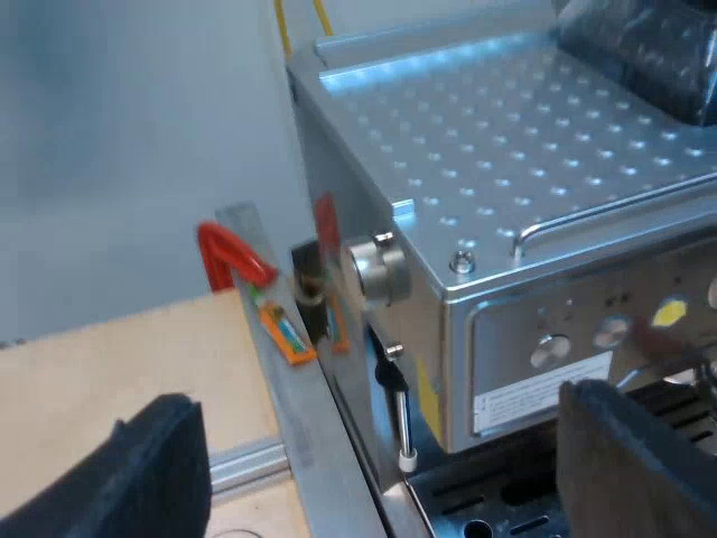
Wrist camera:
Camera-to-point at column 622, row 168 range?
roughly 12.2in

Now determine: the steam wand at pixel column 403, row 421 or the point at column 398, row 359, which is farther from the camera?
the steam wand at pixel column 403, row 421

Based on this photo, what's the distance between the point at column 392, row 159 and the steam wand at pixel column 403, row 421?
roughly 7.8in

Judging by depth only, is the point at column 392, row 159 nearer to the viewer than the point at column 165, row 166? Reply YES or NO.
YES

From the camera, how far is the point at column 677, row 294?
roughly 11.8in

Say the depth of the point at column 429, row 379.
roughly 12.2in

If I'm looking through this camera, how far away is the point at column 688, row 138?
roughly 12.8in

